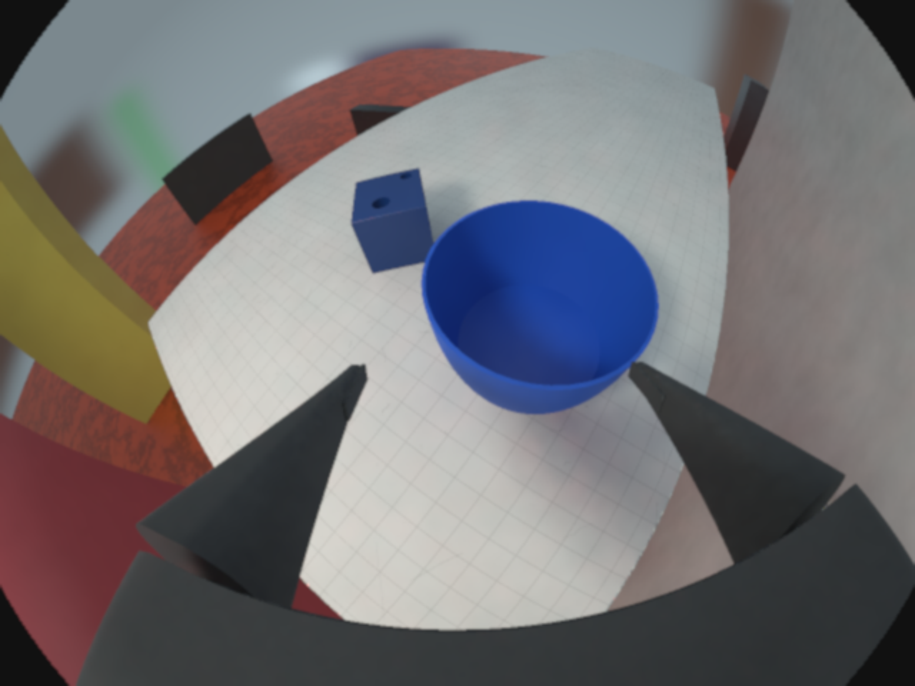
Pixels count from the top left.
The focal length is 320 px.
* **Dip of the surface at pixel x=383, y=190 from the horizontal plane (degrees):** 1
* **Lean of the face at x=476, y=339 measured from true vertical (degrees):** 90
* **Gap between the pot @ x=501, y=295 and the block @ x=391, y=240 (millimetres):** 45
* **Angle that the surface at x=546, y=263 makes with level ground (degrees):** 77
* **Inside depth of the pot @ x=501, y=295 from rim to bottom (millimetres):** 72
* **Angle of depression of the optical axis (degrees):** 61
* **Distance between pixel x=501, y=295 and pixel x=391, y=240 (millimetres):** 96
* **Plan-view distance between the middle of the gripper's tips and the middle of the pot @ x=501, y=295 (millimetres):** 65
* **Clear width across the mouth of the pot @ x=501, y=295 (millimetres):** 123
